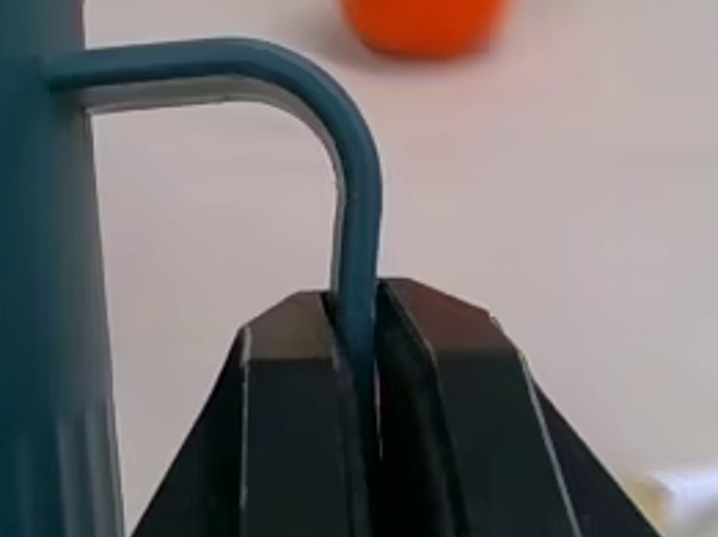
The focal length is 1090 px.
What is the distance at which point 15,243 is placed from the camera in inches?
3.43

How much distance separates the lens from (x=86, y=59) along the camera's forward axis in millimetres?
94

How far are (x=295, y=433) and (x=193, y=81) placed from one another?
0.126ft

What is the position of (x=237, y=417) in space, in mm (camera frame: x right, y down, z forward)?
(-8, 10, 75)

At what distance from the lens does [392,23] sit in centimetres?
38.3

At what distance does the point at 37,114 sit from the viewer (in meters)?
0.09

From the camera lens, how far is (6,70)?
87 mm

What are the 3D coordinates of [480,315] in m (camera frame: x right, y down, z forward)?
(0.009, 0.004, 0.085)

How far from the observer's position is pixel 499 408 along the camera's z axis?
0.07 meters

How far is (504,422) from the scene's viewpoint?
71mm

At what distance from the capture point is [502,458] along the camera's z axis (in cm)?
6.8

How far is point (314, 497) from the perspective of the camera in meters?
0.07

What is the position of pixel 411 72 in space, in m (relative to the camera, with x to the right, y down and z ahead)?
(0.019, -0.071, 0.395)
